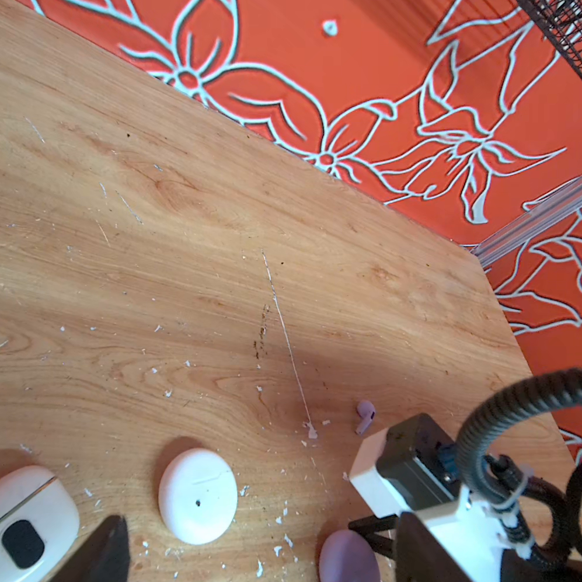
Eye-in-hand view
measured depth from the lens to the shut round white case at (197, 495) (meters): 0.230
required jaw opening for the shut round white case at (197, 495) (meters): 0.049
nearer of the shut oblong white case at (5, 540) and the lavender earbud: shut oblong white case
